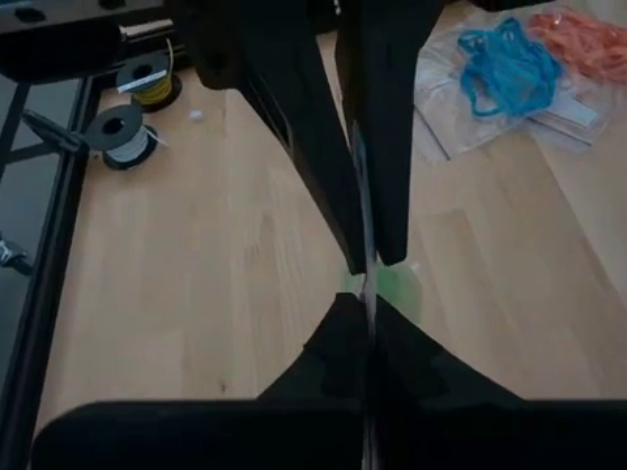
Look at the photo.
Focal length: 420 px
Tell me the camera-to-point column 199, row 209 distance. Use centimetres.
The depth is 43.0 cm.
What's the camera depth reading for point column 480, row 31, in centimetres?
Somewhere near 45.0 cm.
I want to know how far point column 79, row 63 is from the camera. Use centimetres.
I'd estimate 12.8 cm.
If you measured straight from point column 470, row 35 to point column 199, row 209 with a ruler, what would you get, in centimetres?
Straight line: 34.7 cm.
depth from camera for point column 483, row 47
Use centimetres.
Around 43.4 cm.
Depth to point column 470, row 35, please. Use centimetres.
Its depth is about 45.7 cm.
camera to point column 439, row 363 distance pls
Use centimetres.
6.8 cm from the camera.
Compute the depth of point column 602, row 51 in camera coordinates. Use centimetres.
The camera is 40.0 cm from point column 602, row 51.
